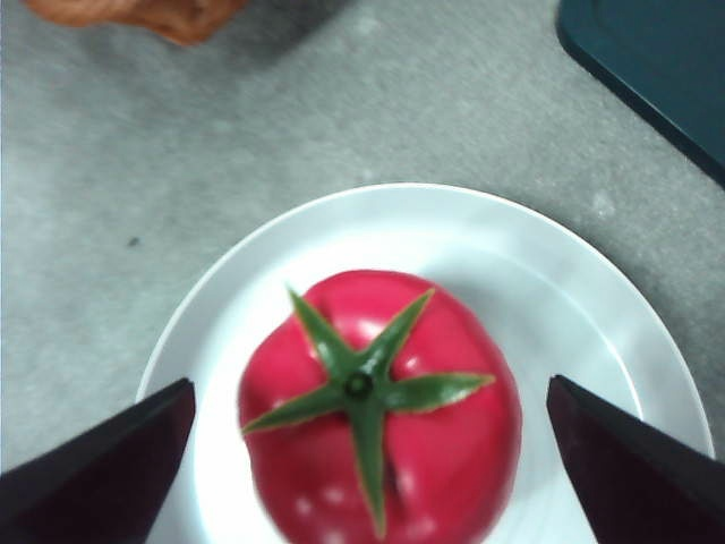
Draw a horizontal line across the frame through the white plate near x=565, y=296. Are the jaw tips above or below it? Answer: below
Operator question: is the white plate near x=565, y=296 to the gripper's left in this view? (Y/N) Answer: N
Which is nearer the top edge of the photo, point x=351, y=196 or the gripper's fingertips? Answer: point x=351, y=196
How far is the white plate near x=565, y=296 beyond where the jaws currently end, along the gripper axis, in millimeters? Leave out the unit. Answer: 56
